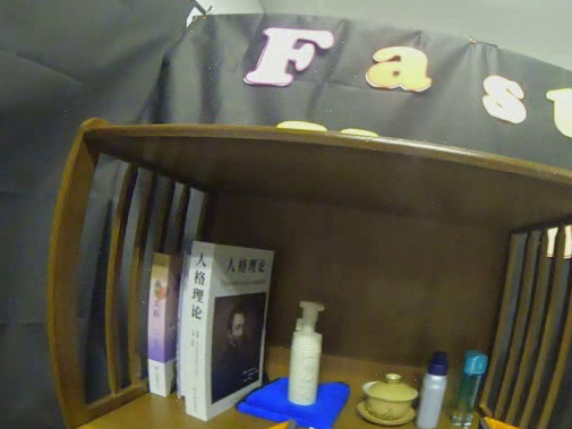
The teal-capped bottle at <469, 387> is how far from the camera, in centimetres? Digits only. 43
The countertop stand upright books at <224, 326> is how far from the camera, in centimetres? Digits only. 47
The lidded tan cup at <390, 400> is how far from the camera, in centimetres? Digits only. 43
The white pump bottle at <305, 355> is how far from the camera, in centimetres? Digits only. 49
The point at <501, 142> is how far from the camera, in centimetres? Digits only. 106
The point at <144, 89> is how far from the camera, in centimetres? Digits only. 116
